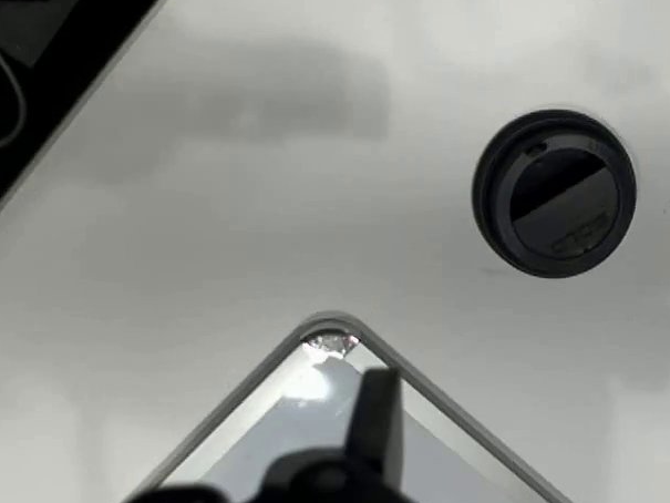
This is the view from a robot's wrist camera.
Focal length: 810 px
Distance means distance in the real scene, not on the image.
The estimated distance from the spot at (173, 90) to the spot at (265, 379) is 14 cm.
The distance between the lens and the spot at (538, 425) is 42 cm.
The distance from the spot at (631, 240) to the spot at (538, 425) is 11 cm.
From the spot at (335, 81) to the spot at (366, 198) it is 5 cm.
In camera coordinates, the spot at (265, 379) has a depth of 41 cm.
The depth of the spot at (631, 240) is 39 cm.
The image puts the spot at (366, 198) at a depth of 38 cm.
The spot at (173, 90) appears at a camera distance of 37 cm.
